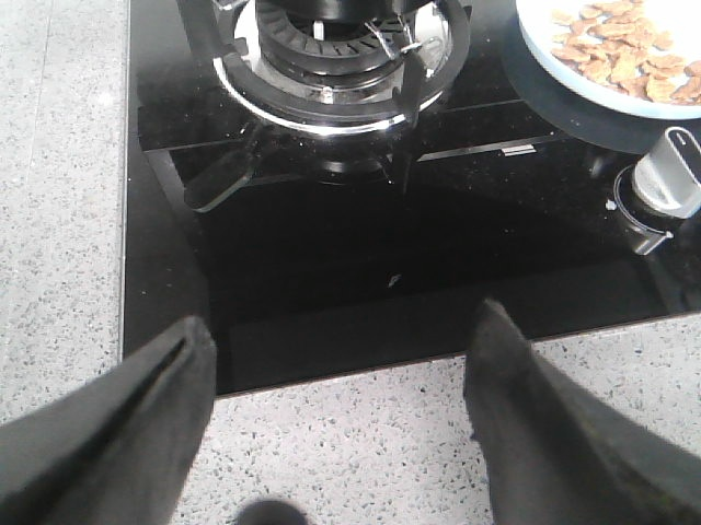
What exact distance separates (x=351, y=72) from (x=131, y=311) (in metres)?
0.196

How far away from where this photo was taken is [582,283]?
300mm

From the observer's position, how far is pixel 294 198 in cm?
32.8

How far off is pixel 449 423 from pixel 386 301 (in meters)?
0.070

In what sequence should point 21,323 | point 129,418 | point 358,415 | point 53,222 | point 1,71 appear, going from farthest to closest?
1. point 1,71
2. point 53,222
3. point 21,323
4. point 358,415
5. point 129,418

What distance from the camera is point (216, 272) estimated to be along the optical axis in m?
0.302

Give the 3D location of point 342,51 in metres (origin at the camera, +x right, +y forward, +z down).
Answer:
(-0.006, 0.342, -0.119)

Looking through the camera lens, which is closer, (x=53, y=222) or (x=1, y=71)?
(x=53, y=222)

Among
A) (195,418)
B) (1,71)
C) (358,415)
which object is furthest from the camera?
(1,71)

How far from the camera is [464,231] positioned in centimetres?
31.7

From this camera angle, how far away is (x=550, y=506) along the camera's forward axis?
0.269 feet

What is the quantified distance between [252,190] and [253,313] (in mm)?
81

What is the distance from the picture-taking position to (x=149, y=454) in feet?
0.275

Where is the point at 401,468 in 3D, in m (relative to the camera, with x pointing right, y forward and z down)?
(0.024, 0.254, 0.109)

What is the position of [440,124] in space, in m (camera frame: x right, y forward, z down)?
(0.060, 0.359, -0.076)

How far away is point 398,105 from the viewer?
0.348 metres

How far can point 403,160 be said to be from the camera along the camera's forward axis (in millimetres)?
344

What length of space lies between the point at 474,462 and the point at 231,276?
158 mm

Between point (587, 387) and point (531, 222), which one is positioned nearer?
point (587, 387)

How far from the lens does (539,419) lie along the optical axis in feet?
0.283

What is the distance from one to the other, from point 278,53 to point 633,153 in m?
0.238

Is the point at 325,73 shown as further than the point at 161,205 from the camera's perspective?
Yes

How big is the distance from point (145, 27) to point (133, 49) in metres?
0.025
